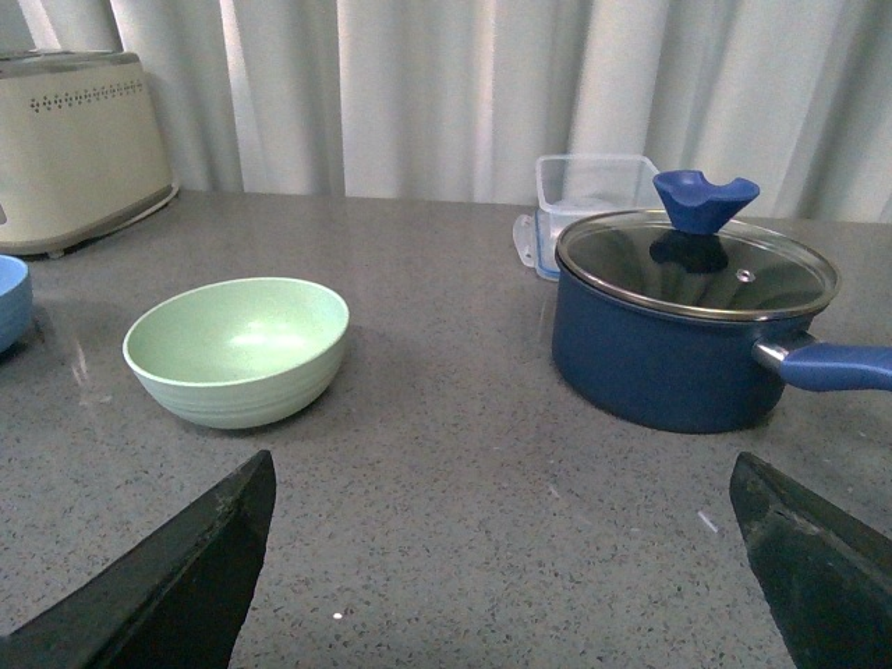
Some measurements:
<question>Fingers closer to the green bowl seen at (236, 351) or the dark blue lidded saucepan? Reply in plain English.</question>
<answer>Nearer: the dark blue lidded saucepan</answer>
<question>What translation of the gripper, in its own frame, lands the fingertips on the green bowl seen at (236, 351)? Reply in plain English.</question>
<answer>Go 0.162 m left, 0.139 m down and 0.270 m forward.</answer>
